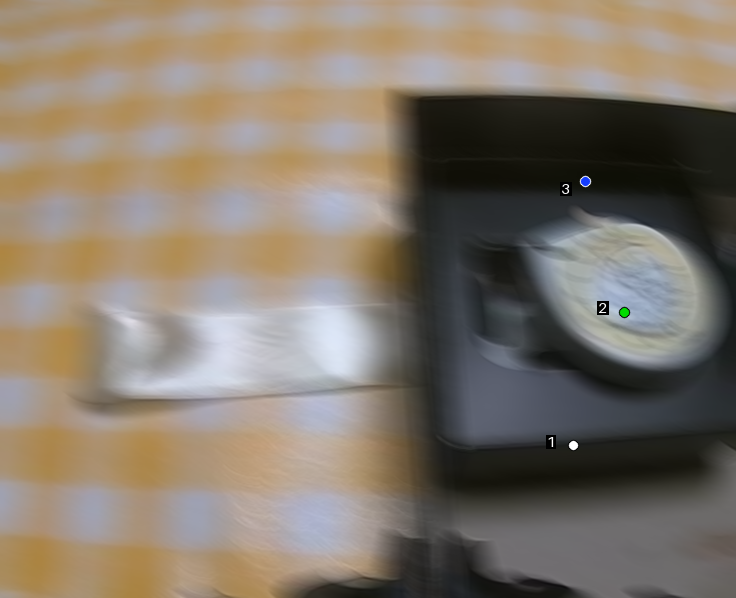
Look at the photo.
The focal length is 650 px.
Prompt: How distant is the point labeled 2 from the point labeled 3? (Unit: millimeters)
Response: 60

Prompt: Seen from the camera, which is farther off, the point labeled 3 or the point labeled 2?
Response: point labeled 3

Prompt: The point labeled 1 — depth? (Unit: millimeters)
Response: 168

